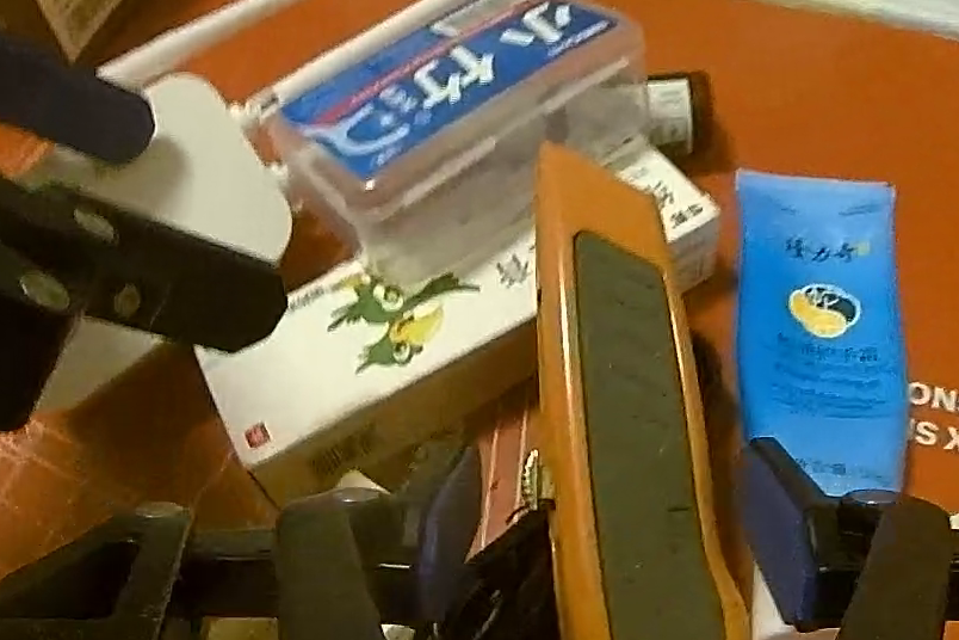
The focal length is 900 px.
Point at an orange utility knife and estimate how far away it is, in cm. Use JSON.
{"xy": [653, 616], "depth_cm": 14.9}
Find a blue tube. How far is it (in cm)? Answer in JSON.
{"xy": [818, 309], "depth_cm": 21.9}
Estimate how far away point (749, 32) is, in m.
0.30
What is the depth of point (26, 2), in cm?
26.5
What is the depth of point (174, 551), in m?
0.08
